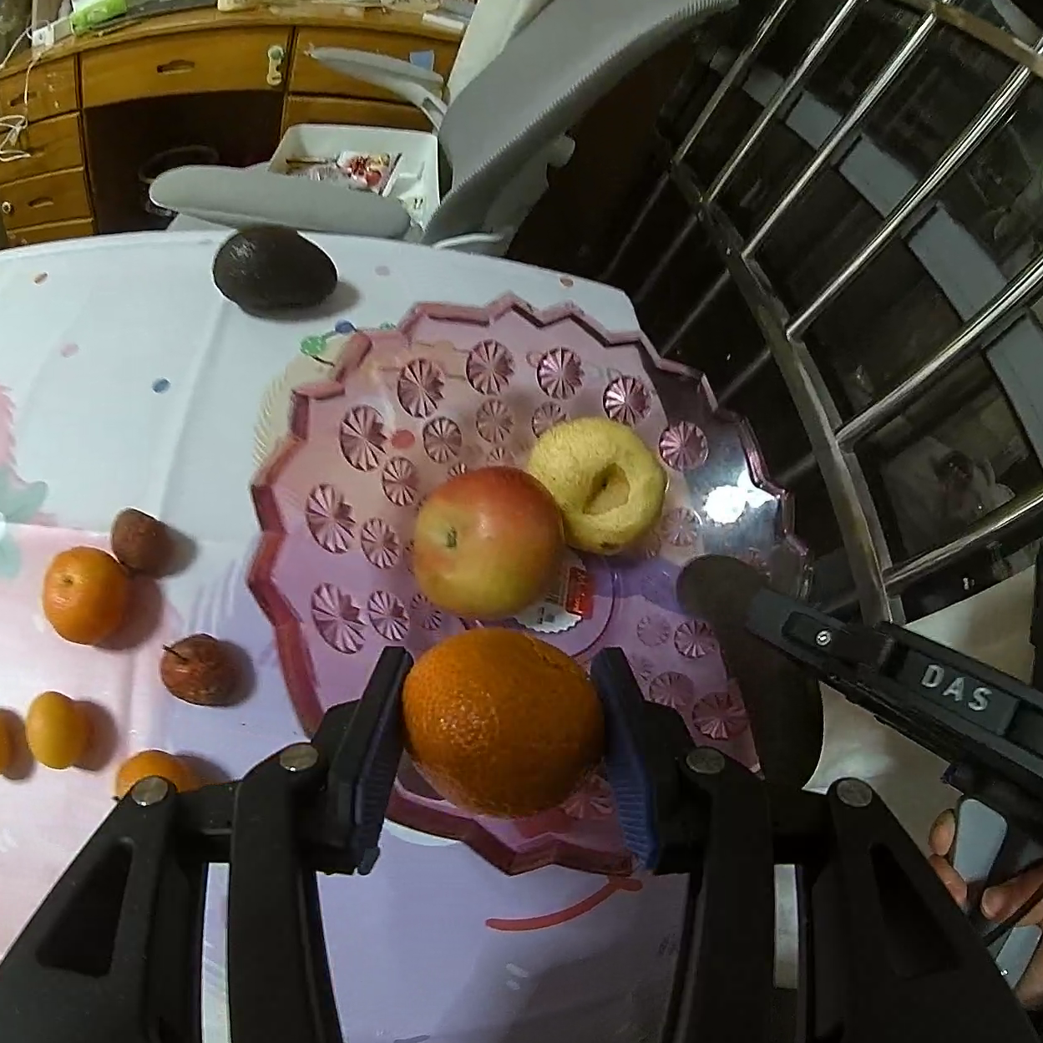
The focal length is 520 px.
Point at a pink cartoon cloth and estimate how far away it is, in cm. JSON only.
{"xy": [81, 400], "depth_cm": 23.0}
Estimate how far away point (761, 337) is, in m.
0.413
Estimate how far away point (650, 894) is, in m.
0.218
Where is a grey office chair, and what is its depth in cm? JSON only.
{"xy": [310, 206], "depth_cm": 33.6}
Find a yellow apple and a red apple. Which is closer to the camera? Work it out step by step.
Yellow apple: at (597, 483), depth ~ 24.3 cm
Red apple: at (486, 542), depth ~ 21.2 cm
Compare the depths: 21.2 < 24.3
Answer: red apple
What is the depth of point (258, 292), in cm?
26.9
